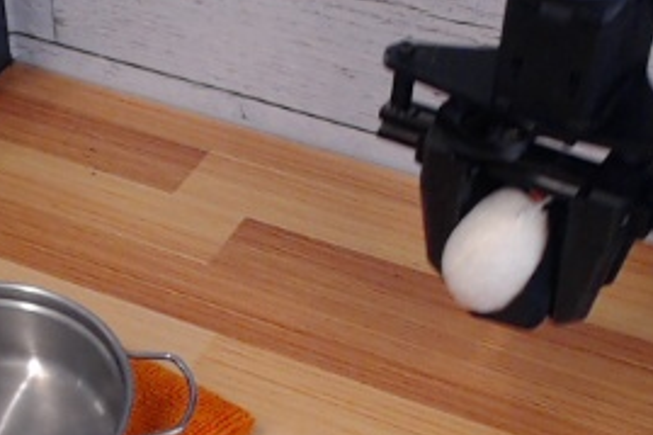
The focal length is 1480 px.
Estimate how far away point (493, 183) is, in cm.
45.3
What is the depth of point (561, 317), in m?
0.439
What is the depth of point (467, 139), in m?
0.428
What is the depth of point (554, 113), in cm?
40.0
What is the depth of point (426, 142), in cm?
42.9
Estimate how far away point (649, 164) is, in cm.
40.7
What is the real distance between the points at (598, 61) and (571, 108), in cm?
1.6
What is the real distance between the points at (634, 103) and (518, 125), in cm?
3.3
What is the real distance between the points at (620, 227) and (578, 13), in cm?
6.2
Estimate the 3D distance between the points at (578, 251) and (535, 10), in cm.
7.2
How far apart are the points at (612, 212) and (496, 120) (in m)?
0.051
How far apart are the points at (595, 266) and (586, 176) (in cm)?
2.6
